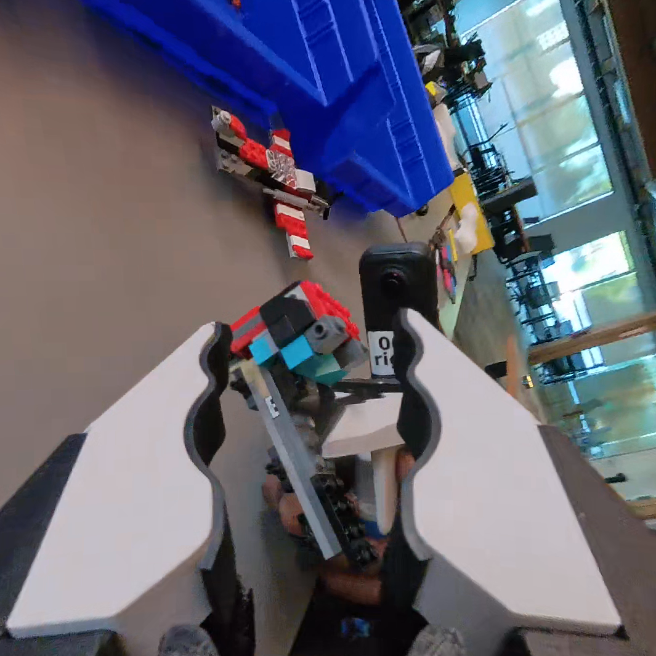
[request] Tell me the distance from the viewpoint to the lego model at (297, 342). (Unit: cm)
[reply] 16.0
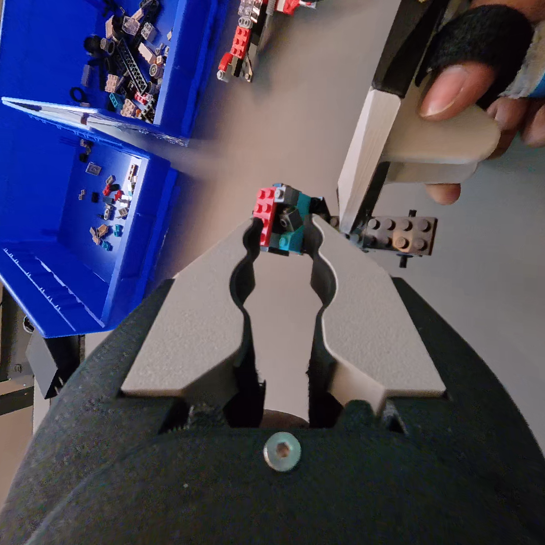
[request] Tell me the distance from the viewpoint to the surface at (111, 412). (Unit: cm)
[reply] 6.3
